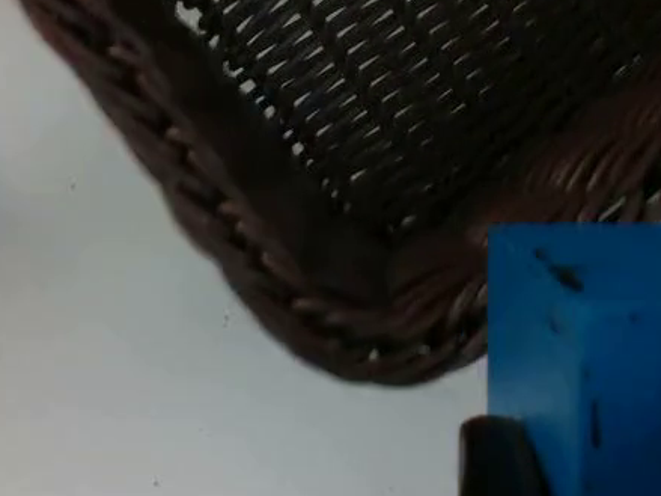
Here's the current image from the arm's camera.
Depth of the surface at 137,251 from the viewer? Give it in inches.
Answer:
It's roughly 15.1 in from the lens.
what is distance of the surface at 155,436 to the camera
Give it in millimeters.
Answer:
It's roughly 370 mm from the lens.
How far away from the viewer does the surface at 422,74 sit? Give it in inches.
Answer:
14.7 in or so.
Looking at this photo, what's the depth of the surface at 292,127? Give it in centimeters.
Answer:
That's 36.6 cm.
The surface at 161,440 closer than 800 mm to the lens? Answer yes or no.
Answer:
yes
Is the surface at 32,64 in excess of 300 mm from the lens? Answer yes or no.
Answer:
yes
